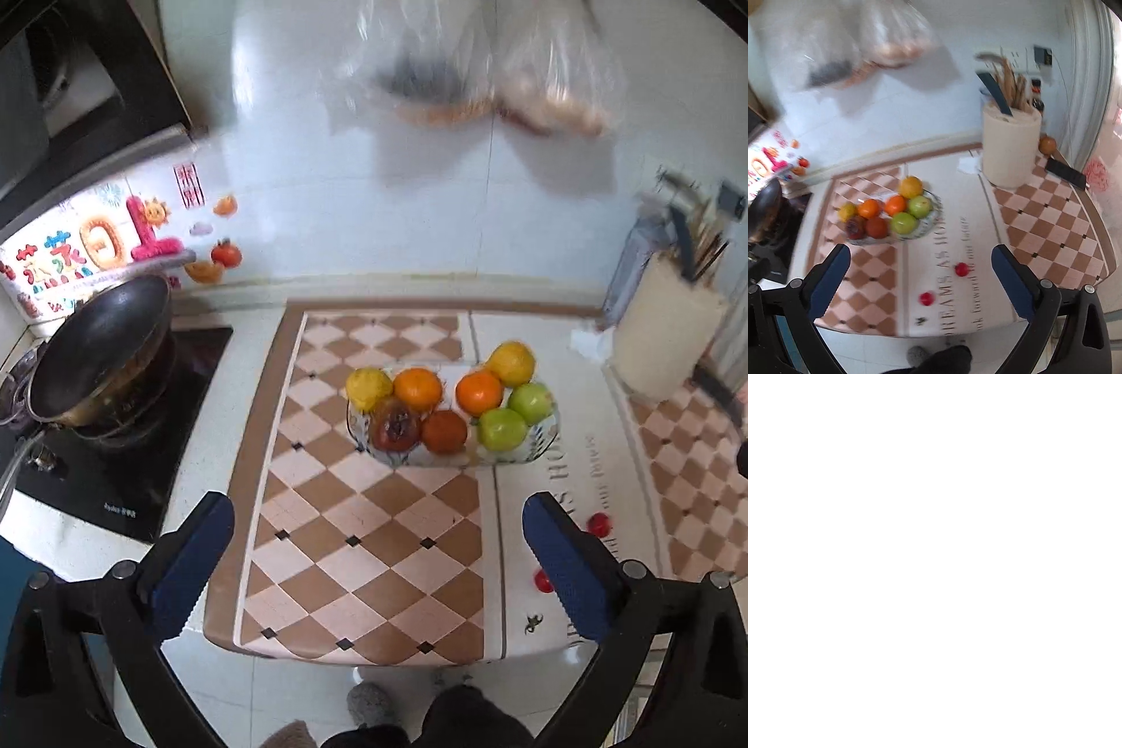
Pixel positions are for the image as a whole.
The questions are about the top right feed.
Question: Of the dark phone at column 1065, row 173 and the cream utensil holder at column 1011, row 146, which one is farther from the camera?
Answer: I think the dark phone.

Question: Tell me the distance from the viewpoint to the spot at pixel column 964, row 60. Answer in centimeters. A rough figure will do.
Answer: Close to 41 centimeters.

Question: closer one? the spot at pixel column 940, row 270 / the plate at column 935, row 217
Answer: Closer: the spot at pixel column 940, row 270

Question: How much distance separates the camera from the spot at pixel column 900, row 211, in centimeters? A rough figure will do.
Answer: The depth is 44 centimeters.

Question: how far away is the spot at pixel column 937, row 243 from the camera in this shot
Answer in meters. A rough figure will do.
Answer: 0.41 meters or so.

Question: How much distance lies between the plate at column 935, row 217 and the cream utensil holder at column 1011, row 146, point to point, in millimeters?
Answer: The distance is about 248 millimeters.

